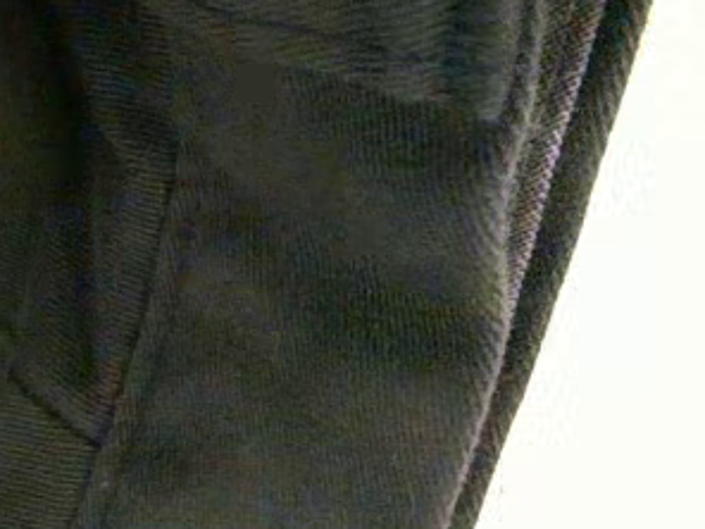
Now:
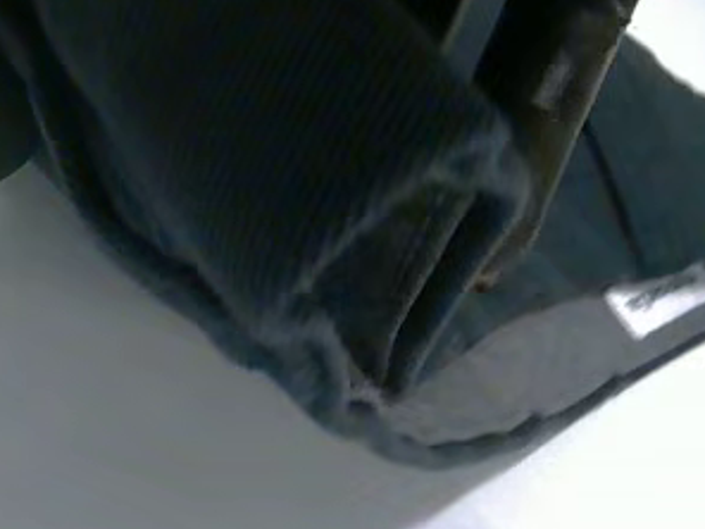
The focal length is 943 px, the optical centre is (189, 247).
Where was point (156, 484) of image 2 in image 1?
out of view
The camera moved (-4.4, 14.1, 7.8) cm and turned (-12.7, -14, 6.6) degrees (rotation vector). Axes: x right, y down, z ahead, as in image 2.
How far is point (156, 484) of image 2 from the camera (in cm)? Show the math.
In image 1: out of view, so can't triangulate
Depth ≈ 16.8 cm
